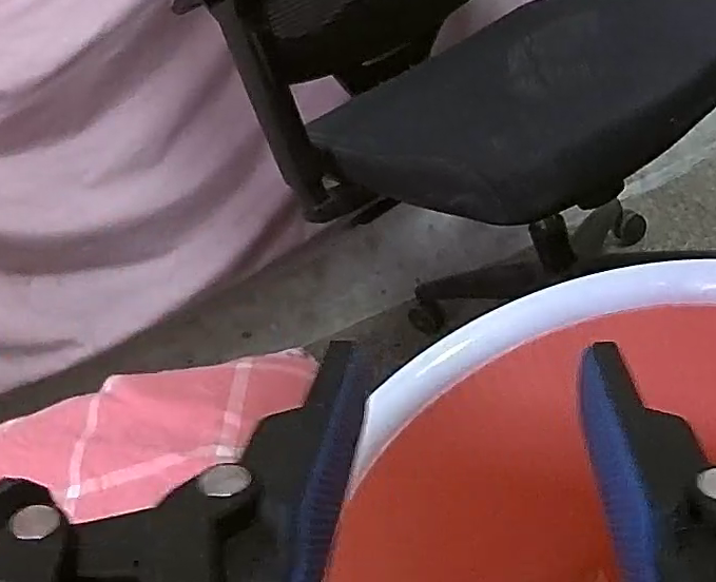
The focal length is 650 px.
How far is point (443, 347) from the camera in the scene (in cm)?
32.7

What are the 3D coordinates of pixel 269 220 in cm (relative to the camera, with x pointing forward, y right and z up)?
(108.2, -15.0, 11.5)

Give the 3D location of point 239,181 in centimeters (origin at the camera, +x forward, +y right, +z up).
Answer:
(105.6, -19.8, 17.6)

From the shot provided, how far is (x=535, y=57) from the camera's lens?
1.901 feet

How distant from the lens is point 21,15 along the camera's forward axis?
917mm

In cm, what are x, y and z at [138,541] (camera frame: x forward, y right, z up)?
(7.6, -2.9, -3.3)

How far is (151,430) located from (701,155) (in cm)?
125.2

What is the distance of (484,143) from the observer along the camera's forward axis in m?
0.452

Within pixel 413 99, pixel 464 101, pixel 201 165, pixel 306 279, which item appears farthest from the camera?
pixel 306 279

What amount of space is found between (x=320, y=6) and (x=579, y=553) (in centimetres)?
67.3

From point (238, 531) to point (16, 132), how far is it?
1.111 m

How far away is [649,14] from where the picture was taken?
558mm

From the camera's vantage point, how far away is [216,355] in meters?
1.316

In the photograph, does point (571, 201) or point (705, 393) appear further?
point (571, 201)

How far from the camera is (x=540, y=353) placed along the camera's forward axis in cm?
32.0

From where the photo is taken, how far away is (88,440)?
1.227 ft

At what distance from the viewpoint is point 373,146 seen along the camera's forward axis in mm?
544

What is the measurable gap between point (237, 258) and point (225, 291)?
0.172m

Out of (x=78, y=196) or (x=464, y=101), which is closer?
(x=464, y=101)

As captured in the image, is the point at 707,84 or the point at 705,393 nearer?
the point at 705,393

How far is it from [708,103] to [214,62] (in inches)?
30.16

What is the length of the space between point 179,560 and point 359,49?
0.817 m

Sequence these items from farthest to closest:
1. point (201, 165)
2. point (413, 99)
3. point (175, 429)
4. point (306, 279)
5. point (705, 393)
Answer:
1. point (306, 279)
2. point (201, 165)
3. point (413, 99)
4. point (175, 429)
5. point (705, 393)
